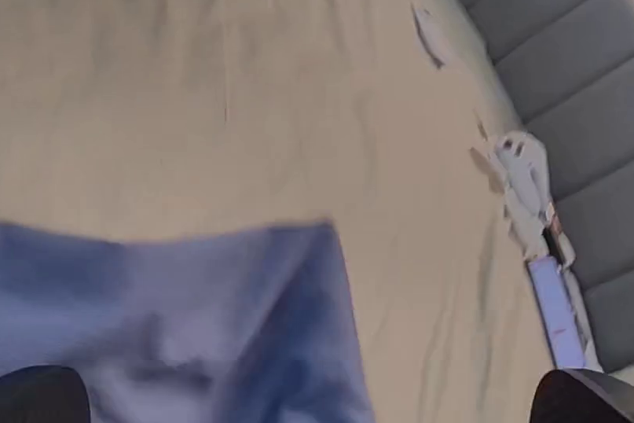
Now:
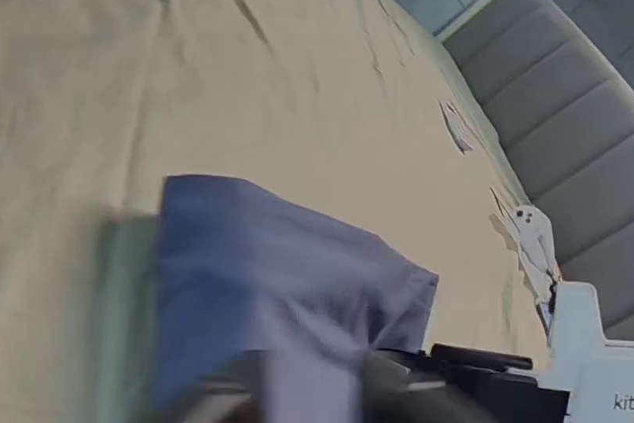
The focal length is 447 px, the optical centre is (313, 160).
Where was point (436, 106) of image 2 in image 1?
[407, 10]
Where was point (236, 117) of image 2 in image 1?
[40, 55]
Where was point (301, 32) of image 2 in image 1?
out of view
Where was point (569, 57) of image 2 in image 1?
out of view
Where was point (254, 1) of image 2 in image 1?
out of view
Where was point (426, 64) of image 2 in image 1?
out of view
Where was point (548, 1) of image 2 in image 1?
out of view
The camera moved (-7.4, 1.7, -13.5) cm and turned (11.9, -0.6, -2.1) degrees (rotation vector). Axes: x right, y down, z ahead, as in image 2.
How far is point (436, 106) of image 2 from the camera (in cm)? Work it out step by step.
In image 1: (407, 10)
Lens distortion: too large to triangulate
Depth ≈ 82.6 cm
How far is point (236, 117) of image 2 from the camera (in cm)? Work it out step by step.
In image 1: (40, 55)
Lens distortion: too large to triangulate
Depth ≈ 33.8 cm
